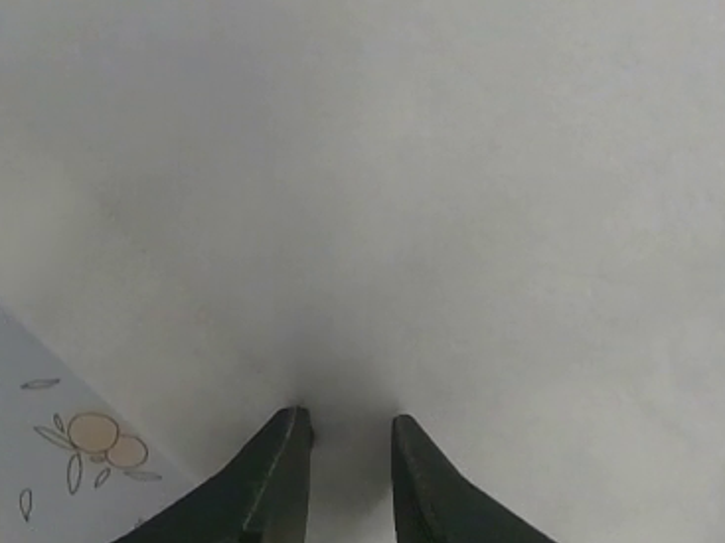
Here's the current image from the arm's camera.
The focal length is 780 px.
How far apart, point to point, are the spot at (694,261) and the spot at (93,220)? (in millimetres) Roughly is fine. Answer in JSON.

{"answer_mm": 105}

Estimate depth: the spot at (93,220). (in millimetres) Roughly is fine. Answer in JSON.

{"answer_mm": 130}

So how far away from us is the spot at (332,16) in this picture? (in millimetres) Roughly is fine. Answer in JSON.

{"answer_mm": 119}

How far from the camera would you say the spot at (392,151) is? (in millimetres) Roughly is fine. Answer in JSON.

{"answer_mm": 128}

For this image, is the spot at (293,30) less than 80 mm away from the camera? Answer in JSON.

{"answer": false}

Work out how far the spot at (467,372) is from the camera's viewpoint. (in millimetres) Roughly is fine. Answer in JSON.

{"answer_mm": 147}

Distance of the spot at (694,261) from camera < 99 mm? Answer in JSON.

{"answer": false}

